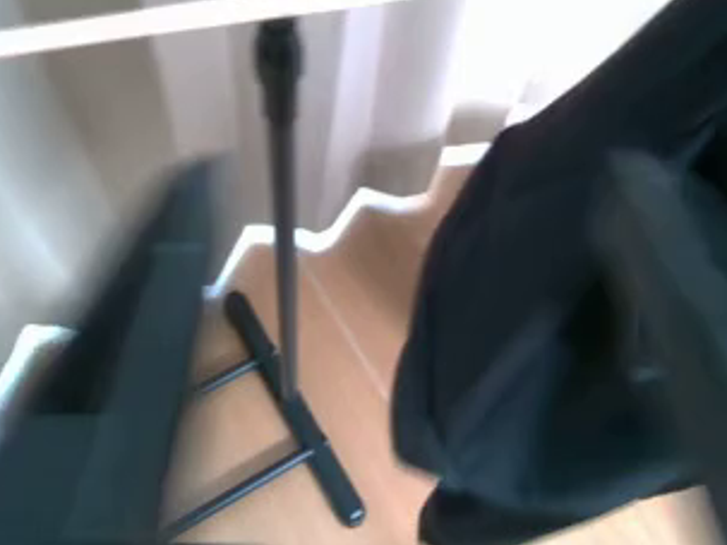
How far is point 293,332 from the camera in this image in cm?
96.3

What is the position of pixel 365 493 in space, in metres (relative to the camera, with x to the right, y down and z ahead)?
(0.003, 0.327, 1.188)

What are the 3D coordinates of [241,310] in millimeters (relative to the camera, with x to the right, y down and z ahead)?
(-205, 62, 1307)

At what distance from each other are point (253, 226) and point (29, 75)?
0.552m

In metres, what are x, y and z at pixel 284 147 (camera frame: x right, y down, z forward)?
(-0.062, -0.098, 0.599)

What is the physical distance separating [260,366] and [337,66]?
1.853 feet

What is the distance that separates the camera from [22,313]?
109.0cm

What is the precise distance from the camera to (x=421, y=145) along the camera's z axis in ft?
3.583

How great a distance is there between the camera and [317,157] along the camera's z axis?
1020 millimetres

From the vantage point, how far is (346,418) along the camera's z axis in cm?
124.4

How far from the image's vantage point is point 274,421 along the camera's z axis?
4.068ft

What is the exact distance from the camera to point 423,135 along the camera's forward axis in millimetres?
1071

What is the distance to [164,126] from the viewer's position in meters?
0.891

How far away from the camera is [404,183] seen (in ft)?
3.820

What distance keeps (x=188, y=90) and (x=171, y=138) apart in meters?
0.078
